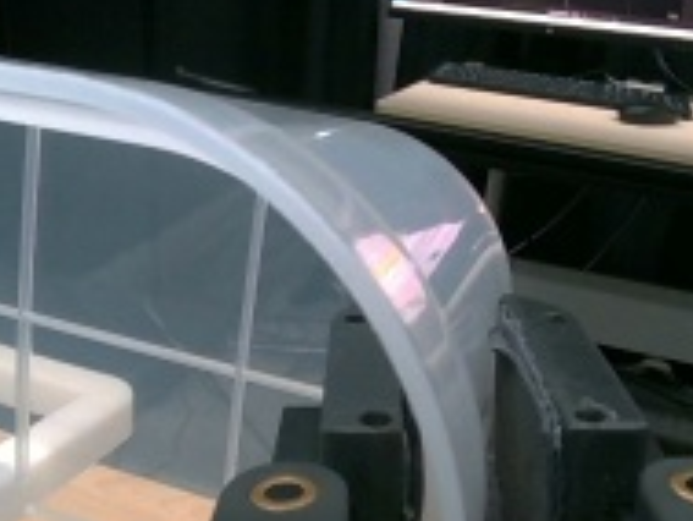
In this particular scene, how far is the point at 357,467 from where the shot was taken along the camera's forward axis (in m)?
0.07

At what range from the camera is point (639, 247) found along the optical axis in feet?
6.12

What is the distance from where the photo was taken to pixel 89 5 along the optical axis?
142.2cm

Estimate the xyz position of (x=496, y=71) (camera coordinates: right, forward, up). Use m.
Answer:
(0.266, 1.411, 0.330)

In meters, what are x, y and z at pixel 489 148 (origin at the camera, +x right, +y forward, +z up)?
(0.188, 1.046, 0.145)

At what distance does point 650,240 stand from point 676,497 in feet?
6.30

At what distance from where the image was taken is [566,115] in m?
1.19

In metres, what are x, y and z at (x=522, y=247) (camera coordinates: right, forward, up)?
(0.427, 1.914, 0.029)

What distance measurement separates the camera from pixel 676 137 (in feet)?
3.66

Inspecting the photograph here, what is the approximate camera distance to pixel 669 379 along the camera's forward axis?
1973 millimetres

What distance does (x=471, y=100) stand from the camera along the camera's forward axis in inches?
48.32

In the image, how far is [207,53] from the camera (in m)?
1.62

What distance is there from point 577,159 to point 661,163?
4.09 inches

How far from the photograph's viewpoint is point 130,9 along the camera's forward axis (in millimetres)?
1416
